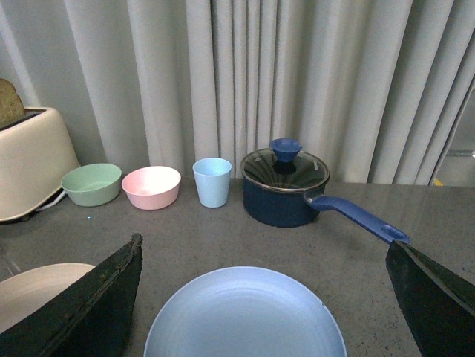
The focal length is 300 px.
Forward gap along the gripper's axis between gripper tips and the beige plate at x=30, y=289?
Approximately 19.5 cm.
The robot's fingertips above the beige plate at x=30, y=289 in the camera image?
Yes.
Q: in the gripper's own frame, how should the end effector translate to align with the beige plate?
29.1 cm to the left, 25.7 cm down.
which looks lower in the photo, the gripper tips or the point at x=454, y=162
The gripper tips.
